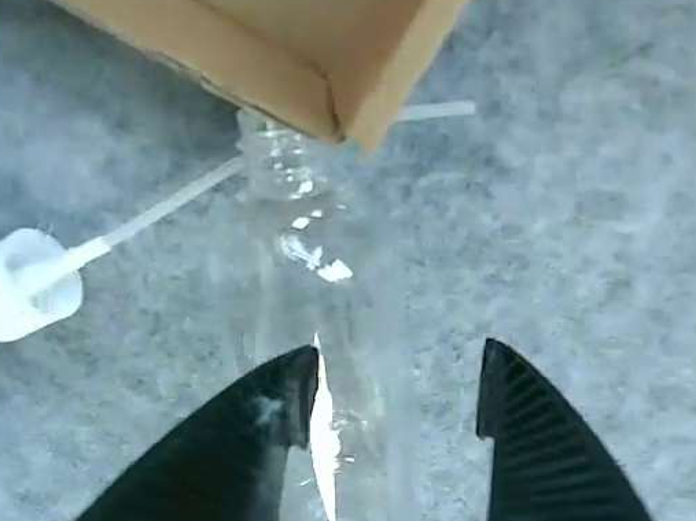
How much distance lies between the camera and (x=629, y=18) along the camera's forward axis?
4.43 inches

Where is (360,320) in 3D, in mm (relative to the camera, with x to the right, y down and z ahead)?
(3, 14, 145)

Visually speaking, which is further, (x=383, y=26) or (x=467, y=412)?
(x=467, y=412)

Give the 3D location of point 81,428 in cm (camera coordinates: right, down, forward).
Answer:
(-7.1, 4.5, 16.9)

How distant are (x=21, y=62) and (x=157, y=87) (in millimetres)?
27

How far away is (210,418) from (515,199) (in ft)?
0.24

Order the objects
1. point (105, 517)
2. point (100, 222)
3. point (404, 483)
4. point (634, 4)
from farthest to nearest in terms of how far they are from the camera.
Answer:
point (404, 483), point (100, 222), point (634, 4), point (105, 517)

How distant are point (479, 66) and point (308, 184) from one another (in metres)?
0.04

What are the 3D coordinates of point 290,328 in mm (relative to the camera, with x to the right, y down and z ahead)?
(-14, 16, 148)

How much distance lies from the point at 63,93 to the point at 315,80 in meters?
0.05

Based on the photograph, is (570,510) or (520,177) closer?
(570,510)

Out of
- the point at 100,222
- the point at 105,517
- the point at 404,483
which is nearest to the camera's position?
the point at 105,517

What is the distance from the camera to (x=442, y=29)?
7.5 centimetres

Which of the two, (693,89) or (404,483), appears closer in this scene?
(693,89)

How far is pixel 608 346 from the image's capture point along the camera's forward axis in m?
0.14

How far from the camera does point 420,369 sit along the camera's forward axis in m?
0.15

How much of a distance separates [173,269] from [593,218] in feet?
0.31

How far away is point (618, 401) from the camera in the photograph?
0.487 ft

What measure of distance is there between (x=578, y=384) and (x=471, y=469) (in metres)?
0.04

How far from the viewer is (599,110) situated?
4.72 inches

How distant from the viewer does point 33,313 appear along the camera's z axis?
13.6cm

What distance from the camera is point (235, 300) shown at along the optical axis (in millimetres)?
146

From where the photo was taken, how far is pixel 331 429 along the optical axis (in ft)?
0.52
